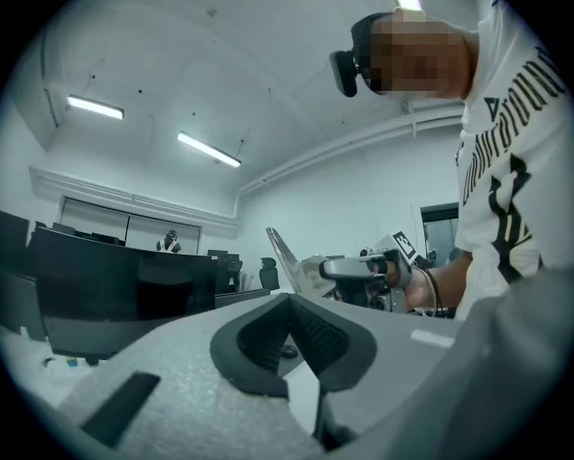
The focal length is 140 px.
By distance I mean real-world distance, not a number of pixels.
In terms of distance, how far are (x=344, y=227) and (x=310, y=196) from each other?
3.031 ft

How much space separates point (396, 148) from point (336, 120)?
3.565ft

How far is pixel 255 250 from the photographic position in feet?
11.149

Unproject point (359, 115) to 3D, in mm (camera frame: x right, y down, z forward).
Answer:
(1183, -1880, 1704)

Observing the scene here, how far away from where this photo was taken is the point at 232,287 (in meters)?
2.925

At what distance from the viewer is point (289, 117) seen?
1941 millimetres

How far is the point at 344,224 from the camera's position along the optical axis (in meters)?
2.076

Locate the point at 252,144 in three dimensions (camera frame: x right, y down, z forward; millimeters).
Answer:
(-716, -1797, 2551)

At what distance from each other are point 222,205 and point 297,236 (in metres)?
2.486

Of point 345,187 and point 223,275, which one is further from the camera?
point 223,275

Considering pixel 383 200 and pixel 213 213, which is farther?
pixel 213 213

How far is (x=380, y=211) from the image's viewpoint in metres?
1.735

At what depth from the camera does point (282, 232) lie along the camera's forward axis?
2906 mm

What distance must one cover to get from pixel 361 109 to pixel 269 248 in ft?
10.479

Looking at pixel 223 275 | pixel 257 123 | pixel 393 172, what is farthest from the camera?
pixel 223 275

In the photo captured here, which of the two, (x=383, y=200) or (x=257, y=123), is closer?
(x=383, y=200)

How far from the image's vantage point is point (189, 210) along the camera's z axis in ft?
8.753

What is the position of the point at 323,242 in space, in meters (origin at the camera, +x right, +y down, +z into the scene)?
(0.622, 0.208, 2.267)

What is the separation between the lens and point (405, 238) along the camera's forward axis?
0.736 ft

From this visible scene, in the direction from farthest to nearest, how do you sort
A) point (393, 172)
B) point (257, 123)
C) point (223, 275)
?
point (223, 275)
point (257, 123)
point (393, 172)

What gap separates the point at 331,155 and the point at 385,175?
0.913 m

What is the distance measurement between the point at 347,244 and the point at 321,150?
157.5 cm

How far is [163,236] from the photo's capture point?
265.8 cm
